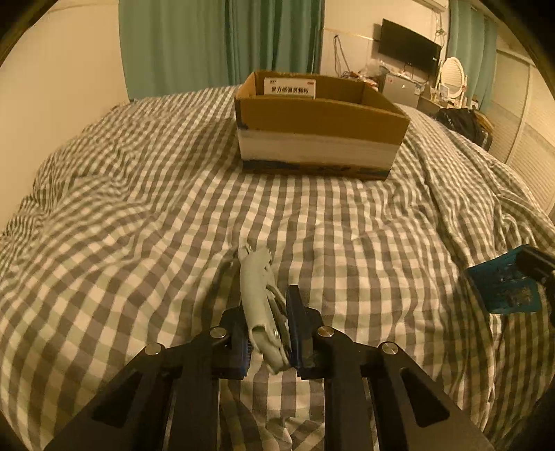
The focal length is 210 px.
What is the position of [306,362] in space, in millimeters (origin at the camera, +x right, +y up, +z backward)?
(13, -44, -65)

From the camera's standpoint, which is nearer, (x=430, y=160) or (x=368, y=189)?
(x=368, y=189)

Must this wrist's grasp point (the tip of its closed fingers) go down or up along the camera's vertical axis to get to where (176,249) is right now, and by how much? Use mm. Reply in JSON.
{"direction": "up", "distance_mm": 24}

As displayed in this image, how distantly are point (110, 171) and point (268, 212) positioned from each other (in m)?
0.280

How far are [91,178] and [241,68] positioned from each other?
2168mm

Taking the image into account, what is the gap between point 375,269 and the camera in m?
0.159

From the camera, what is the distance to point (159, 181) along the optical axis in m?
0.256

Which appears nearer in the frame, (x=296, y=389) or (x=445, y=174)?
(x=296, y=389)

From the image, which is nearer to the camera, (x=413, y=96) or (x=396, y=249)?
(x=396, y=249)

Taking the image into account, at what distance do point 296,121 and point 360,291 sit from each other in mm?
187

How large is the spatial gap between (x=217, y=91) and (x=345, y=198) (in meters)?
0.553

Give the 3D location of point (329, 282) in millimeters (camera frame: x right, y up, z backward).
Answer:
(44, -33, -152)

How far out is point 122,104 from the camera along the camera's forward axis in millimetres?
483

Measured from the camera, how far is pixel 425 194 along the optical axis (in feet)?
0.822

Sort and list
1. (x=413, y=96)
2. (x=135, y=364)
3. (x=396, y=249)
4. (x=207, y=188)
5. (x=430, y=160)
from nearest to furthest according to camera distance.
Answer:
(x=135, y=364)
(x=396, y=249)
(x=207, y=188)
(x=430, y=160)
(x=413, y=96)

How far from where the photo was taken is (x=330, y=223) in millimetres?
209

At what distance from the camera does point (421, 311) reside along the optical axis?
0.134 meters

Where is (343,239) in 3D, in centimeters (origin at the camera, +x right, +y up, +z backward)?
(6.8, -0.2, -18.9)

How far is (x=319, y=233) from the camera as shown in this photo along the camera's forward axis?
19.5 cm

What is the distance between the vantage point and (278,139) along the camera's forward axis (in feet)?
0.767

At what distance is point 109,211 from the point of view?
0.169 metres

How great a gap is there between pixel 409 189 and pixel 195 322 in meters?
0.306

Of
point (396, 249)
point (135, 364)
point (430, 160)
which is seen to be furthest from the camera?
point (430, 160)

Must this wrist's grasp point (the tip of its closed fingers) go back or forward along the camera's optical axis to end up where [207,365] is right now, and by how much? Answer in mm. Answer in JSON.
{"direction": "back", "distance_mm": 71}

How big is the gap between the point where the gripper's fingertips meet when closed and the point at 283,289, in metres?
0.025

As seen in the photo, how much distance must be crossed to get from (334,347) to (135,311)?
10.4cm

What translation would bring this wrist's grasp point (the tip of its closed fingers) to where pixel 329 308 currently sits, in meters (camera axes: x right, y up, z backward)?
(0.042, -0.015, -0.009)
